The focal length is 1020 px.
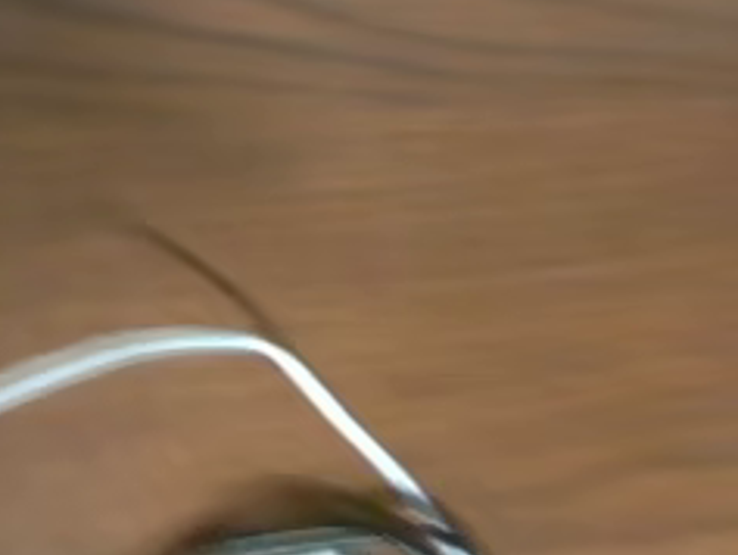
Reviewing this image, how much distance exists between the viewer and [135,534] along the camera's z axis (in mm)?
280

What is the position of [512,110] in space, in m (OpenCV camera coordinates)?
(0.052, -0.061, 0.373)

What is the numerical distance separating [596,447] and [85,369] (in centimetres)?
17.8

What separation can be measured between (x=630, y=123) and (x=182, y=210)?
186mm

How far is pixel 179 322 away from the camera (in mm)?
300

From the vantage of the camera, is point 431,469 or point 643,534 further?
point 643,534

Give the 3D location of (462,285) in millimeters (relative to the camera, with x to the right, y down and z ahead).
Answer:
(32, 3, 346)

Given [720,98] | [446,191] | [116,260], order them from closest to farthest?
[116,260], [446,191], [720,98]

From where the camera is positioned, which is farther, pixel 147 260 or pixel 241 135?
pixel 241 135

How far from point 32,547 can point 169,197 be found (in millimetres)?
108

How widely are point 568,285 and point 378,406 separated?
0.295ft

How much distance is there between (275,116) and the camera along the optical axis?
1.079 feet

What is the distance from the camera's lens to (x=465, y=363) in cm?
34.0

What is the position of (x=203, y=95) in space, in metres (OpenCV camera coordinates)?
(-0.052, -0.057, 0.319)

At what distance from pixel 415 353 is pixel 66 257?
0.115 m

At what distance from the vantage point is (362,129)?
342 mm

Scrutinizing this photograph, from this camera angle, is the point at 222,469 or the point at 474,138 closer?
the point at 222,469

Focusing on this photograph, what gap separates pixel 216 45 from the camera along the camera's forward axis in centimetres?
32.5

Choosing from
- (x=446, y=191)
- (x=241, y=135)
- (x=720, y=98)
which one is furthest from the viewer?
(x=720, y=98)

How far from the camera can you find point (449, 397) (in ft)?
1.097

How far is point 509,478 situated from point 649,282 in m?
0.099

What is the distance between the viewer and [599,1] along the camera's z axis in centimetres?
40.4

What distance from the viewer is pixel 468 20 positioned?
0.373 m
